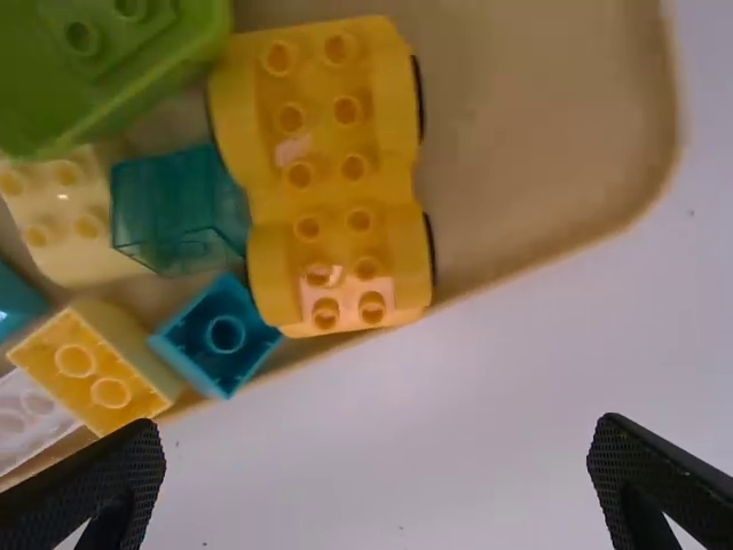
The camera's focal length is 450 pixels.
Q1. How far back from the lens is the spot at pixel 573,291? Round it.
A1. 18cm from the camera.

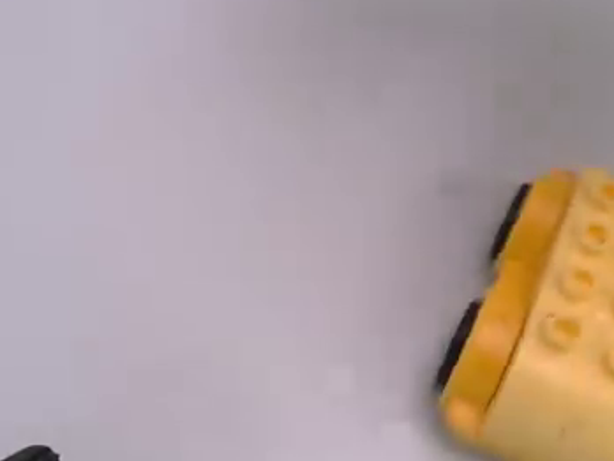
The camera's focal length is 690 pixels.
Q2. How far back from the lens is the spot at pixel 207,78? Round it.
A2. 26cm from the camera.

